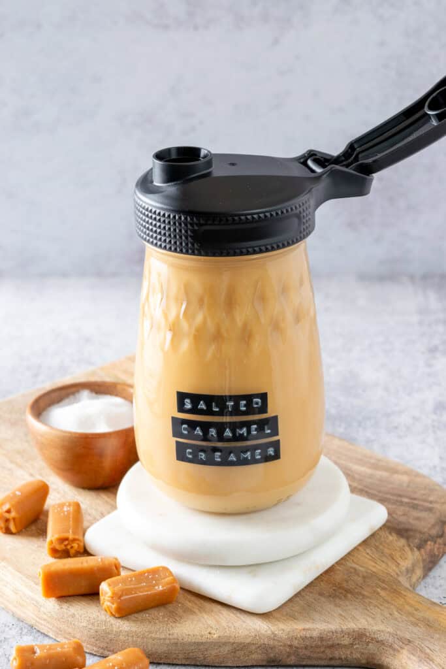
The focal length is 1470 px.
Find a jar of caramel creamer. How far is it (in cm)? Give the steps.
Position in the image: (225, 340)
Edges: (206, 152), (241, 511)
Apparent size = √((241 − 206)² + (511 − 152)²) = 361 px
Actual size ≈ 13.9 cm
Depth = focal length × actual size ÷ apparent size = 1470 × 13.9 ÷ 361 = 56.6 cm
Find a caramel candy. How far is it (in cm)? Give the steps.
Position in the image: (77, 575)
Edges: (40, 583), (120, 566)
Apparent size = √((120 − 40)² + (583 − 566)²) = 82 px
Actual size ≈ 3.2 cm
Depth = focal length × actual size ÷ apparent size = 1470 × 3.2 ÷ 82 = 57.4 cm
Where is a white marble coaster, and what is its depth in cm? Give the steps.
Position in the image: (245, 578)
Edges: (90, 551), (384, 522)
Apparent size = √((384 − 90)² + (551 − 522)²) = 295 px
Actual size ≈ 11.8 cm
Depth = focal length × actual size ÷ apparent size = 1470 × 11.8 ÷ 295 = 58.8 cm
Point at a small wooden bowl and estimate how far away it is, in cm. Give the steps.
Position in the image: (83, 446)
Edges: (34, 398), (122, 475)
Apparent size = √((122 − 34)² + (475 − 398)²) = 117 px
Actual size ≈ 5.1 cm
Depth = focal length × actual size ÷ apparent size = 1470 × 5.1 ÷ 117 = 64.1 cm
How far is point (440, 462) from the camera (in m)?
0.721
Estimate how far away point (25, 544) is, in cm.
60.8
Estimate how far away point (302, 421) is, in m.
0.582
